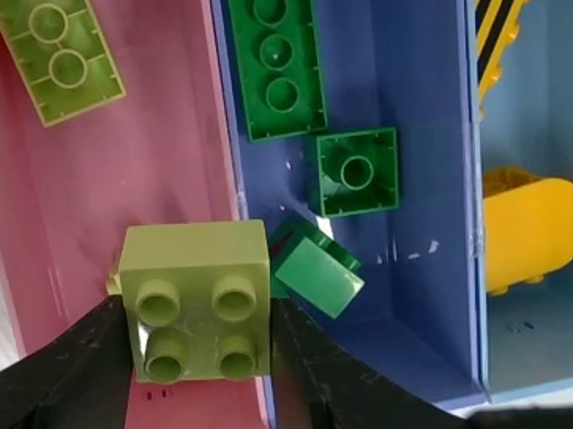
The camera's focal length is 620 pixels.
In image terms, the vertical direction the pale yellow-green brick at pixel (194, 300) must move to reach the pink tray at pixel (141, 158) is up.
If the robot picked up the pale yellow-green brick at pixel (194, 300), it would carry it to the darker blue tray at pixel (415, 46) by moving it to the right in the frame.
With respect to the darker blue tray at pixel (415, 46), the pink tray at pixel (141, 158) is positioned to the left in the frame.
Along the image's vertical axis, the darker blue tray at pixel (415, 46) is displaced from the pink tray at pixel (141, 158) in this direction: up.
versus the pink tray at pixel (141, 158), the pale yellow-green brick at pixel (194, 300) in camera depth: closer
